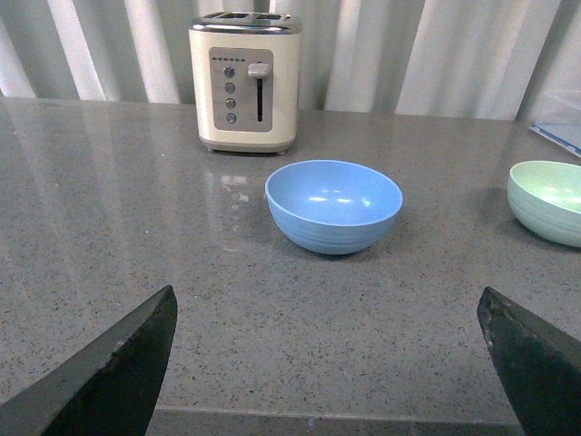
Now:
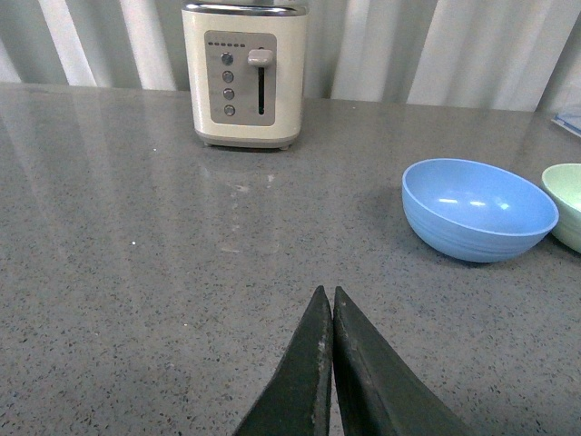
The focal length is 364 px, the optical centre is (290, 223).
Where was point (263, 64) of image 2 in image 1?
[262, 75]
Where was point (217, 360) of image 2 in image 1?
[223, 323]
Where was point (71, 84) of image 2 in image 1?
[82, 98]
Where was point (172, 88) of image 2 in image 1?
[176, 101]
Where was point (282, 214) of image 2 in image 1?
hidden
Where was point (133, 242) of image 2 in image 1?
[147, 231]
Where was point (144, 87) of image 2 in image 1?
[151, 101]
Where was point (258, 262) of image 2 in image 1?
[258, 247]
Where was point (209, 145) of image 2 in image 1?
[212, 151]
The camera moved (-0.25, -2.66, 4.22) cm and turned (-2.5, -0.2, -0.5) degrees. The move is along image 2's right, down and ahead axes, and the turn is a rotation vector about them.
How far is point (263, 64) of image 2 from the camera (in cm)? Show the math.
In image 1: (262, 75)
Lens distortion: small
Corrected for the turn = (262, 75) rotated by (2.5, 0.2, 0.5) degrees = (264, 56)
Parallax in y = 56 - 64 = -8 px, too small to triangulate
Depth by eye ≈ 41.7 cm
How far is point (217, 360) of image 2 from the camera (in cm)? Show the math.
In image 1: (223, 323)
Lens distortion: small
Corrected for the turn = (223, 323) rotated by (2.5, 0.2, 0.5) degrees = (224, 305)
Parallax in y = 305 - 360 = -55 px
Pixels from centre = 305 - 223 = 82 px
Depth = (focal length * move down - pixels from centre * move ahead) / parallax = (364 * (-2.66) - 82 * 4.22) / (-55) = (-968.24 - 346.04) / (-55) = -1314.28 / (-55) = 23.9 cm
